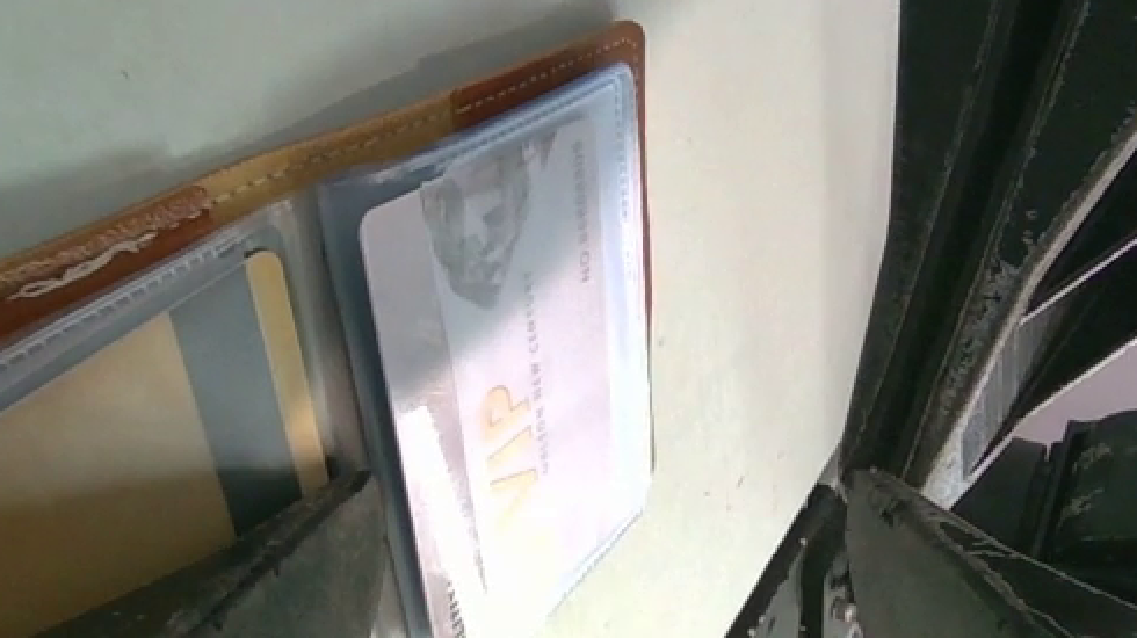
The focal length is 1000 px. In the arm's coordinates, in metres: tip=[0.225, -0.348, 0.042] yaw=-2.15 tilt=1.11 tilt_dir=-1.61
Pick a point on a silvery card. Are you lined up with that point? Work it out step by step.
Silvery card: at (525, 370)
Spot straight below the gripper: (480, 454)
Gap right in the image ≈ 0.012 m
Gap up in the image ≈ 0.010 m
Image right, in the arm's axes = (cos(yaw), sin(yaw)) = (cos(-2.15), sin(-2.15)) = (-0.547, -0.837)
Image up, in the arm's axes = (-sin(yaw), cos(yaw)) = (0.837, -0.547)
Move = gap right * image right + gap up * image up = 0.012 * (-0.547, -0.837) + 0.010 * (0.837, -0.547) = (0.002, -0.016) m
New position = tip + move = (0.225, -0.348) + (0.002, -0.016) = (0.227, -0.364) m
Length of the move = sqrt(0.002^2 + (-0.016)^2) = 0.016 m
Lined up (within 0.02 m)? 0.016 < 0.02, so yes
